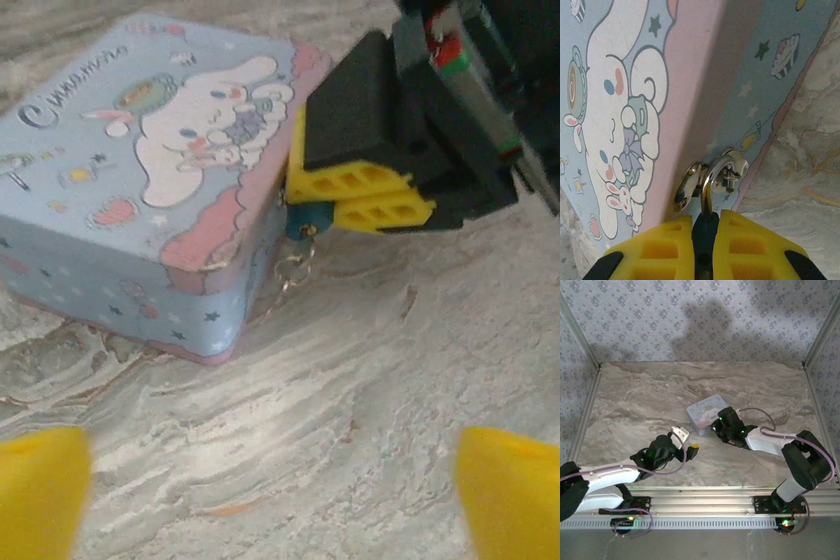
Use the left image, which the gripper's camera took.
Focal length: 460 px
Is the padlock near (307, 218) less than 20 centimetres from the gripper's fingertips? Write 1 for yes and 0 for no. 1
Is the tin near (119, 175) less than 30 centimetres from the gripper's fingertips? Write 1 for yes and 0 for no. 1
